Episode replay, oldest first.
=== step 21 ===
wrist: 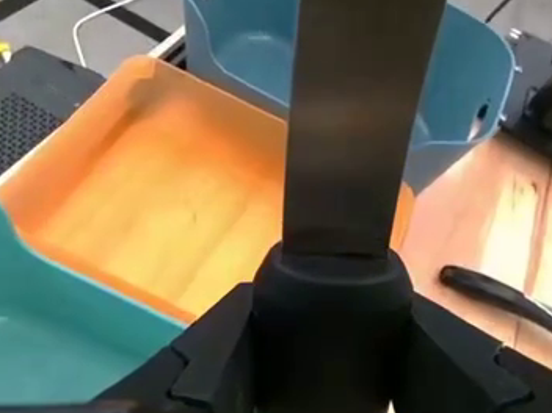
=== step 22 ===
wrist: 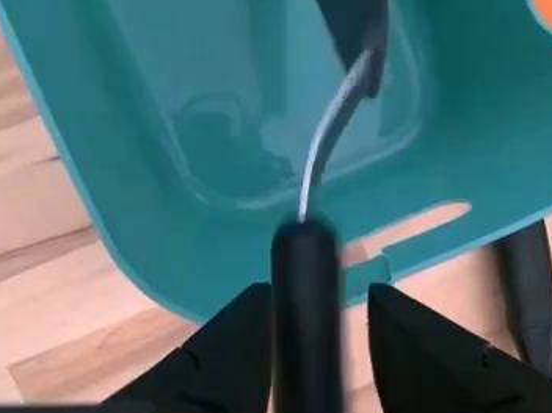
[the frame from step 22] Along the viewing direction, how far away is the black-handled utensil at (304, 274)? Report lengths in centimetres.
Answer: Roughly 10.5 cm from the viewpoint.
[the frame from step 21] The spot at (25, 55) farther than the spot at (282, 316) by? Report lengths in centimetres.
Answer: My estimate is 61.5 cm.
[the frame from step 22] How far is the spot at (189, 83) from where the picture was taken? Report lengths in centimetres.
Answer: 25.5 cm from the camera.
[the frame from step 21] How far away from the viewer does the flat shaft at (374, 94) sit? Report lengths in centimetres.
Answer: 7.6 cm.
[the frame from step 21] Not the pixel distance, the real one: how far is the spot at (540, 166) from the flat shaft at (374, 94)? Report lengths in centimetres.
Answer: 57.1 cm or so.
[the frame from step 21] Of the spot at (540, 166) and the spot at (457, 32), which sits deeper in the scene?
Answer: I think the spot at (540, 166).
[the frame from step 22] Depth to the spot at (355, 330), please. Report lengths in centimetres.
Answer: Around 29.1 cm.
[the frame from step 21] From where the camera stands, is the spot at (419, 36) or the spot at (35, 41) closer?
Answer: The spot at (419, 36) is closest.
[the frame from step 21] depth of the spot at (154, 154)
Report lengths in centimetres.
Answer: That's 44.1 cm.
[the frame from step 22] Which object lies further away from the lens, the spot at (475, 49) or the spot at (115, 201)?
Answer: Farther: the spot at (475, 49)
